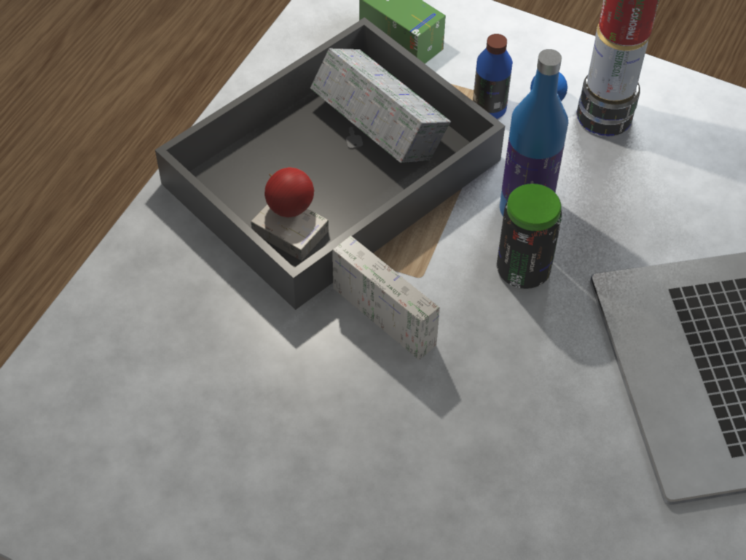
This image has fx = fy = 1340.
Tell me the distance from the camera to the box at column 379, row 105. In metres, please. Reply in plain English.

Depth: 1.93 m.

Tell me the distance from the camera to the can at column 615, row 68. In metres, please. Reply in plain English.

Depth: 1.90 m.

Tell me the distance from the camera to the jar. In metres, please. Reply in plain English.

Depth: 1.74 m.

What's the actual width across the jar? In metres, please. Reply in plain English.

Something like 0.07 m.

